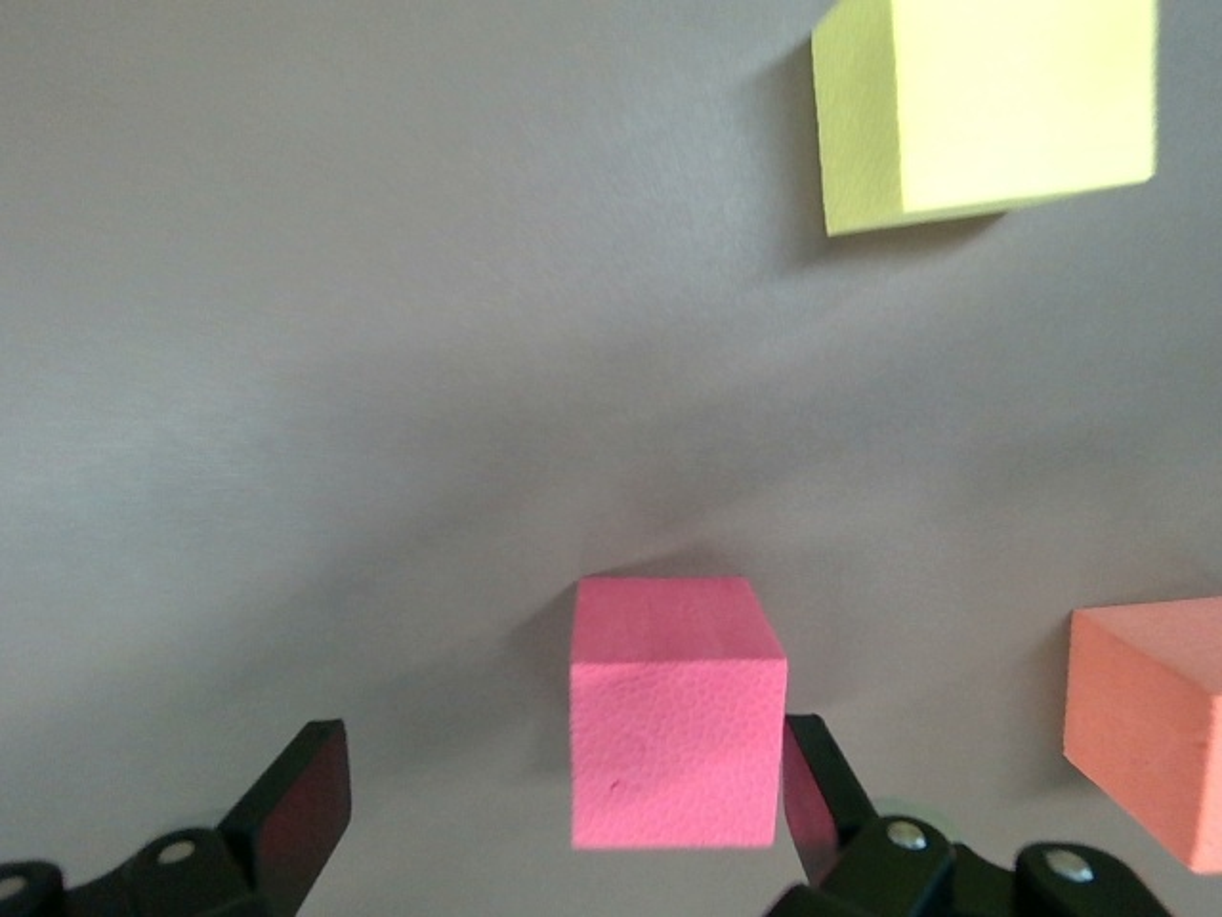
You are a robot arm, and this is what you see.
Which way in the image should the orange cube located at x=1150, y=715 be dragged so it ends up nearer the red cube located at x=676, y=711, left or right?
Left
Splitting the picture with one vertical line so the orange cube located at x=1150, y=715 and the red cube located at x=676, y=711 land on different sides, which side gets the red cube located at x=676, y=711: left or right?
Left
